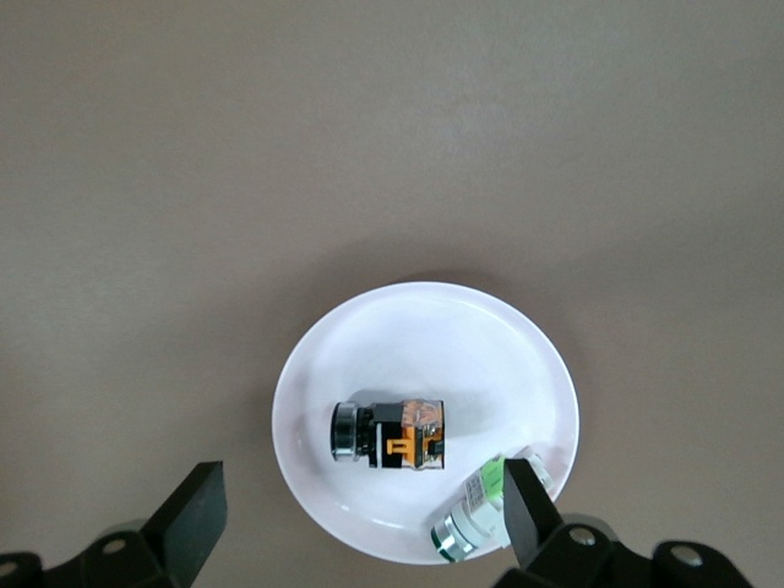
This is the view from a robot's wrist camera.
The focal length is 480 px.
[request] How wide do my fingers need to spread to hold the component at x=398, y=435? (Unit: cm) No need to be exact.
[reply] It's about 4 cm across.
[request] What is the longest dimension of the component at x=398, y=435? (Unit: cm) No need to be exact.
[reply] I'd guess 6 cm.
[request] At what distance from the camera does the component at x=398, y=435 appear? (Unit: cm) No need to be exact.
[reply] Around 27 cm.
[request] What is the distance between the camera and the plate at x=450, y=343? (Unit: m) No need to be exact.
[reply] It's roughly 0.29 m from the lens.
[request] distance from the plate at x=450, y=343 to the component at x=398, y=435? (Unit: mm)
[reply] About 62 mm.
